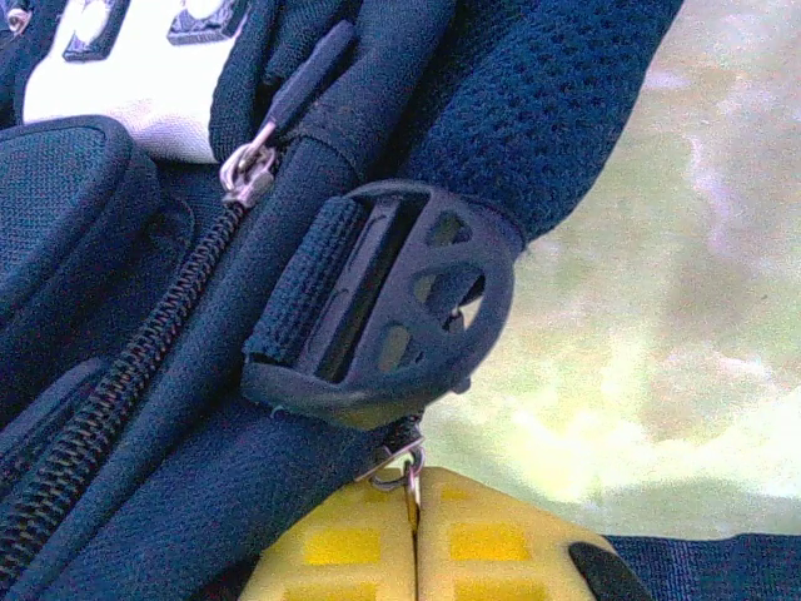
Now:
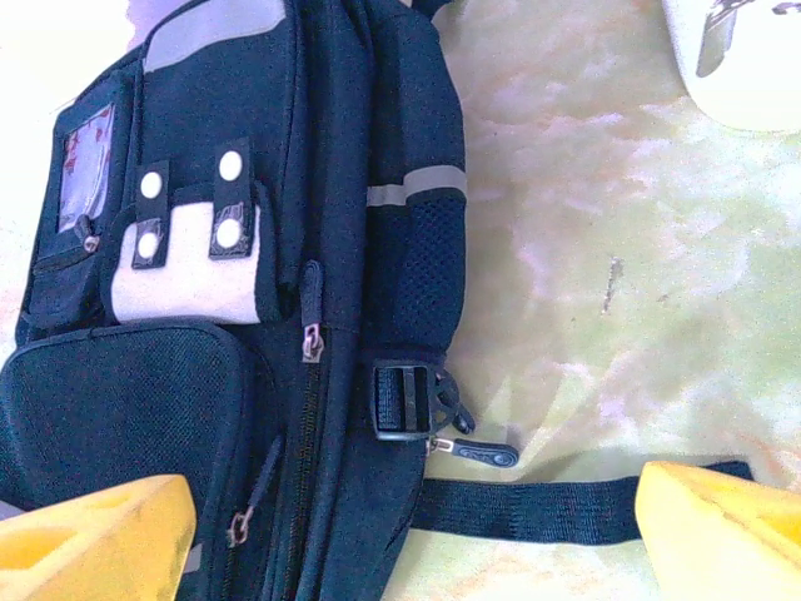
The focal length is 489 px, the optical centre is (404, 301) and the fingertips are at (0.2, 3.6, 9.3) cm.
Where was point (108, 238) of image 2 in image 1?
[42, 13]
